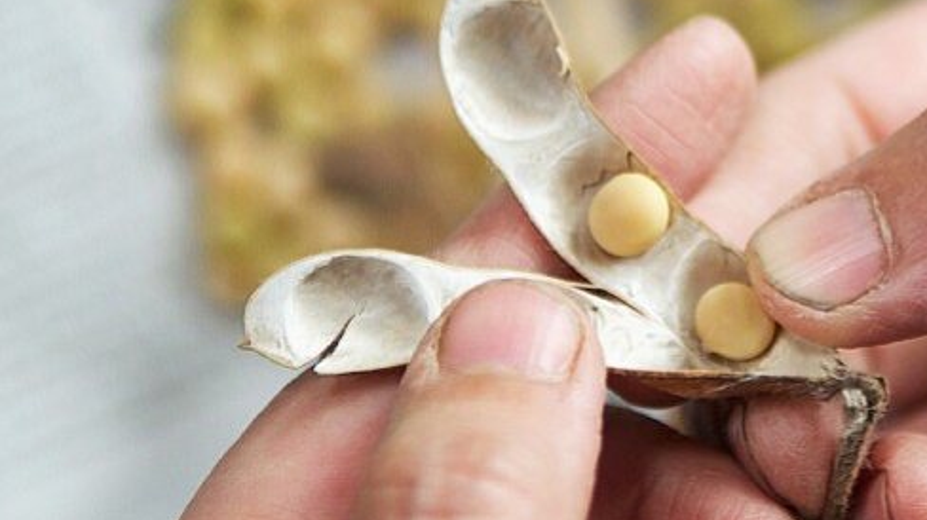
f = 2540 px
1. I need to know if the surface at (865, 321) is closer than 500 millimeters to the camera.
Yes
2. What is the distance between the camera and the pale papery pod shell @ (411, 302), in mm? A rough figure will do. Number only.
246
3. Say the depth of the surface at (663, 268). Use mm. A rough figure will do. Number only.
256
